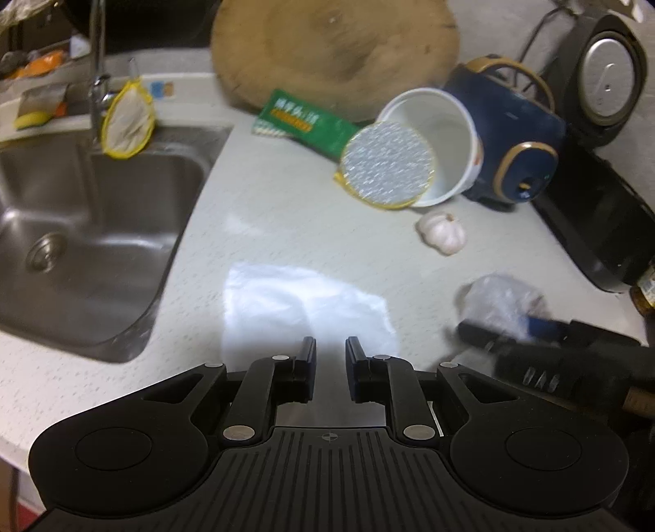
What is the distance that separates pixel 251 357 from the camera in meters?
0.198

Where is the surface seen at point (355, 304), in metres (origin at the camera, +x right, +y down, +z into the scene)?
(0.022, 0.029, 0.249)

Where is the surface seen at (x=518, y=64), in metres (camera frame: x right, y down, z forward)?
(0.277, -0.301, 0.308)

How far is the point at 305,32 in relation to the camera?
367 mm

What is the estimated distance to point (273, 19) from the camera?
0.353 metres

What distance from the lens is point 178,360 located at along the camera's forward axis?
0.598ft

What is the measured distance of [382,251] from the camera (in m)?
0.300

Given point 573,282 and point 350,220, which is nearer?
point 350,220

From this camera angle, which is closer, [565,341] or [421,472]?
[421,472]

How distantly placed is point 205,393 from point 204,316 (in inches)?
5.85

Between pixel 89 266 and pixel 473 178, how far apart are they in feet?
2.074

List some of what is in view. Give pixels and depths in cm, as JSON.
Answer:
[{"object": "flat white bag", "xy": [303, 303], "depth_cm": 23.9}]

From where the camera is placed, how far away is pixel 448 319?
0.261m

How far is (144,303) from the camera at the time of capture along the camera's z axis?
0.430 metres

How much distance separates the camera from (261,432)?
6.1cm

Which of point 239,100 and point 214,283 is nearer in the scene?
point 214,283

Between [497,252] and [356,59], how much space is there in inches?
13.87

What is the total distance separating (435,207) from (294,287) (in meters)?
0.241
